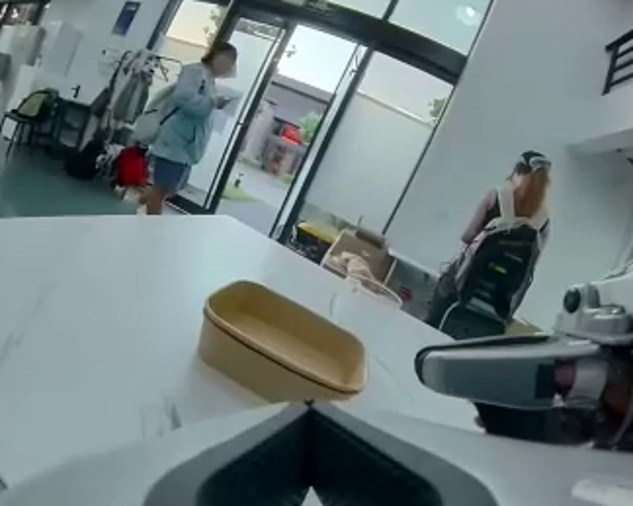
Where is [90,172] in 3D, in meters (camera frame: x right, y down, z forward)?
(-2.492, -0.916, 2.726)

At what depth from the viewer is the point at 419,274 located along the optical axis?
243.0 cm

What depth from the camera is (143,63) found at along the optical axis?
2646 mm

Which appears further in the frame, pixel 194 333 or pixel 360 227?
pixel 360 227

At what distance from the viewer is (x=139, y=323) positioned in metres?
0.256

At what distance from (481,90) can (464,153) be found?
0.663 metres

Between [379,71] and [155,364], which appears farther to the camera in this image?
[379,71]

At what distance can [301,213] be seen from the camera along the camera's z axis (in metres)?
3.008

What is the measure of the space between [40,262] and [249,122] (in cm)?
314.8

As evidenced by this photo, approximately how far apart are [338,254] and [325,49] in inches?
89.93

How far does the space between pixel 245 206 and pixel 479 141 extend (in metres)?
2.494

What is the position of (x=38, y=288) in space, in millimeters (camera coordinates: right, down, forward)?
(-268, 32, 217)

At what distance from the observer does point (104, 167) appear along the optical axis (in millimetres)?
2769

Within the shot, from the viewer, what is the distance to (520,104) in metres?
2.380

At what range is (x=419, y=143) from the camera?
2.752 m

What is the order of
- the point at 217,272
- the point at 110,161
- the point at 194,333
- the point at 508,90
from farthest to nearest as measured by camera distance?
the point at 110,161, the point at 508,90, the point at 217,272, the point at 194,333

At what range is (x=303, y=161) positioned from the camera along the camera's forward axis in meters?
2.927
